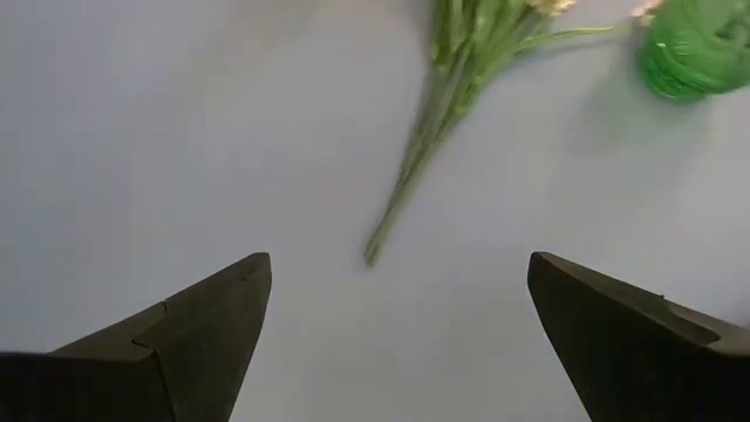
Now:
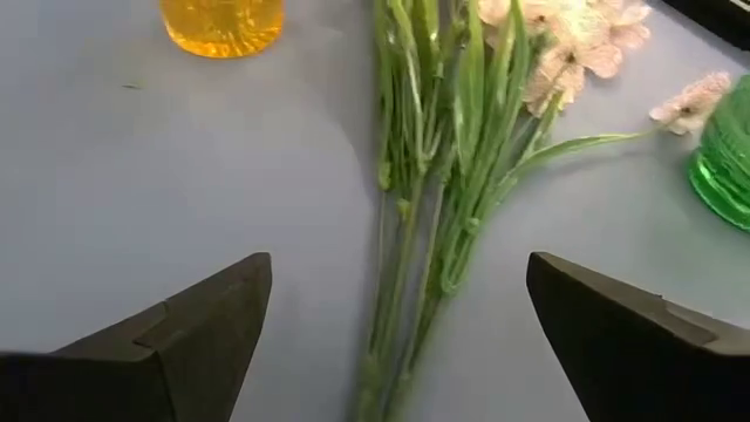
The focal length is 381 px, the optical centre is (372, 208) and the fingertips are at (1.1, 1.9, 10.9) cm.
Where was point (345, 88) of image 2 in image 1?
out of view
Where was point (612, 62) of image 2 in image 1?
out of view
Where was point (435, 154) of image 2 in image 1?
[464, 40]
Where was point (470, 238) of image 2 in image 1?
[473, 87]
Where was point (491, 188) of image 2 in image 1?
[495, 58]
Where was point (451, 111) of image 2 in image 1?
[478, 12]
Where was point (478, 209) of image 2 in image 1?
[483, 71]
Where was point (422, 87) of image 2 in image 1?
out of view
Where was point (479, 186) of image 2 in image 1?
[487, 57]
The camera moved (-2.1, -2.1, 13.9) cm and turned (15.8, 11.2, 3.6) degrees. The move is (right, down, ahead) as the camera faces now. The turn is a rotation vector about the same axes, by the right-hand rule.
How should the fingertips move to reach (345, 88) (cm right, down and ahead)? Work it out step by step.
In image 1: out of view, so can't triangulate
Depth ≈ 19.2 cm
Right of the camera = (x - centre x) * depth / focal length = (345 - 372) * 19.2 / 381 = -1.4 cm
Down from the camera = (y - centre y) * depth / focal length = (88 - 208) * 19.2 / 381 = -6.0 cm
Offset = (right, down, depth) - fingertips = (-1.4, -6.0, 19.2) - (1.1, 1.9, 10.9) = (-2.5, -7.9, 8.3) cm
Would closing now pinch that exact spot? no
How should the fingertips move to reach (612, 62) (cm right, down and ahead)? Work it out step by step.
In image 1: out of view, so can't triangulate
Depth ≈ 17.6 cm
Right of the camera = (x - centre x) * depth / focal length = (612 - 372) * 17.6 / 381 = 11.1 cm
Down from the camera = (y - centre y) * depth / focal length = (62 - 208) * 17.6 / 381 = -6.7 cm
Offset = (right, down, depth) - fingertips = (11.1, -6.7, 17.6) - (1.1, 1.9, 10.9) = (10.0, -8.6, 6.7) cm
Would closing now pinch that exact spot? no
